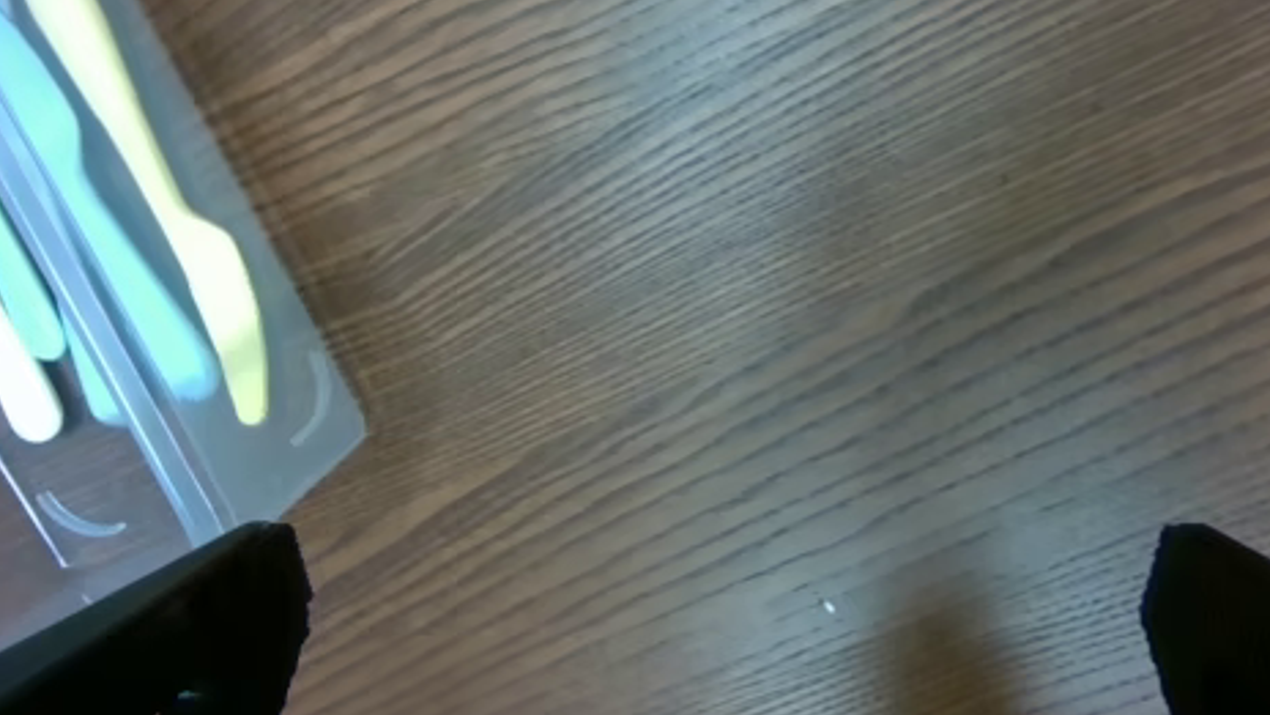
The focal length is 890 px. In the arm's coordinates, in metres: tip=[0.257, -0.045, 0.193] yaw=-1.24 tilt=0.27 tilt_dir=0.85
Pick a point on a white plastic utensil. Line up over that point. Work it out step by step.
White plastic utensil: pixel (17, 379)
Spot straight below the gripper: (800, 240)
Error right in the image ≈ -0.301 m
Error up in the image ≈ -0.064 m
Image right, in the arm's axes = (cos(yaw), sin(yaw)) = (cos(-1.24), sin(-1.24)) = (0.325, -0.946)
Image up, in the arm's axes = (-sin(yaw), cos(yaw)) = (0.946, 0.325)
Move = error right * image right + error up * image up = -0.301 * (0.325, -0.946) + (-0.064) * (0.946, 0.325) = (-0.158, 0.264) m
Goal = tip + move = (0.257, -0.045) + (-0.158, 0.264) = (0.099, 0.219) m
Distance to move = sqrt((-0.158)^2 + 0.264^2) = 0.308 m
Lined up before moving (within 0.02 m)? 0.308 >= 0.02, so no
